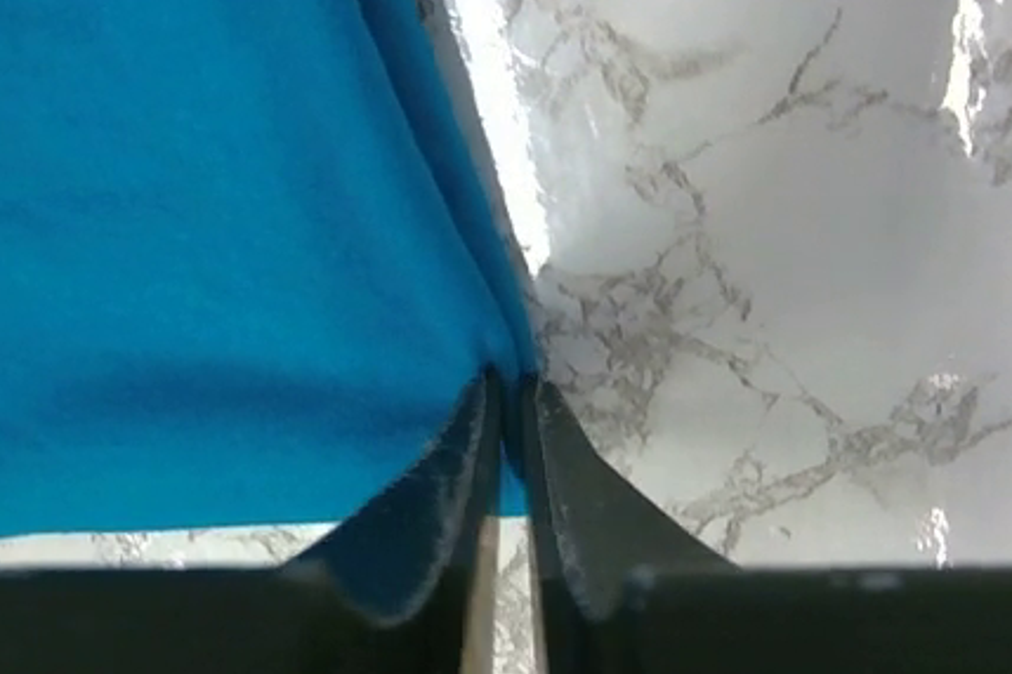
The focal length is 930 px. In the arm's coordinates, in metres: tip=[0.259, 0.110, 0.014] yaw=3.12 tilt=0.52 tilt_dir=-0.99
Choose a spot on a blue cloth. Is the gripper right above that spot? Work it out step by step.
Blue cloth: at (138, 253)
Where the gripper would land: (521, 385)
Offset right in the image ≈ -0.064 m
Offset up in the image ≈ 0.020 m
Image right, in the arm's axes = (cos(yaw), sin(yaw)) = (cos(3.12), sin(3.12)) = (-1.000, 0.022)
Image up, in the arm's axes = (-sin(yaw), cos(yaw)) = (-0.022, -1.000)
Move = offset right · image right + offset up · image up = -0.064 · (-1.000, 0.022) + 0.020 · (-0.022, -1.000) = (0.064, -0.021) m
New position = tip + move = (0.259, 0.110) + (0.064, -0.021) = (0.323, 0.089) m
Length of the move = √(0.064² + (-0.021)²) = 0.067 m
Lined up (within 0.02 m)? 0.067 ≥ 0.02, so no
